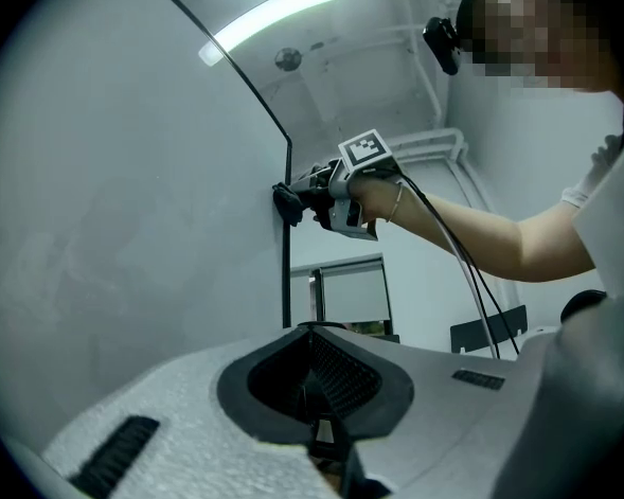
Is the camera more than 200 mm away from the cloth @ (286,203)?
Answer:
yes
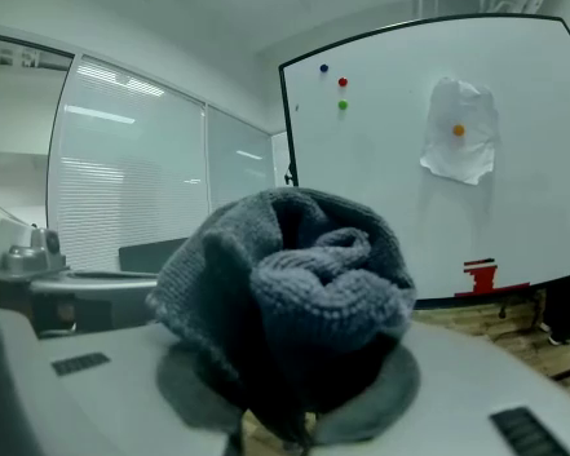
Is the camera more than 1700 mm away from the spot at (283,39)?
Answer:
yes
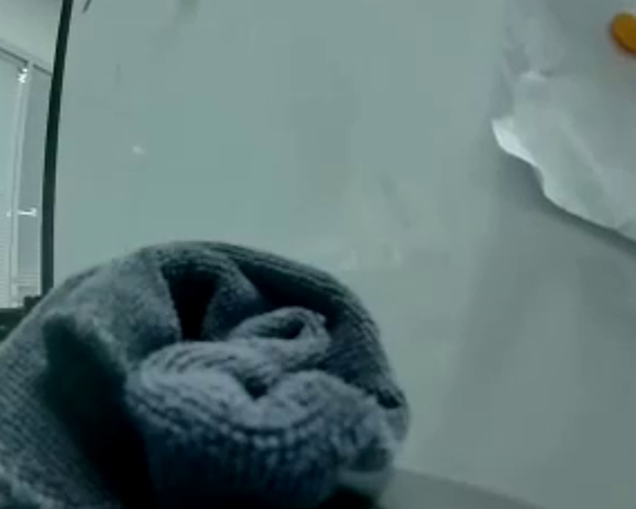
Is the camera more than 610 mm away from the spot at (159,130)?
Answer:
no
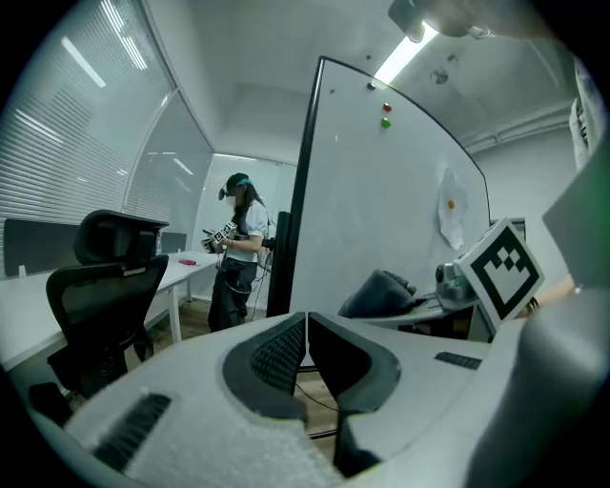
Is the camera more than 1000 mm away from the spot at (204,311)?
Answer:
yes
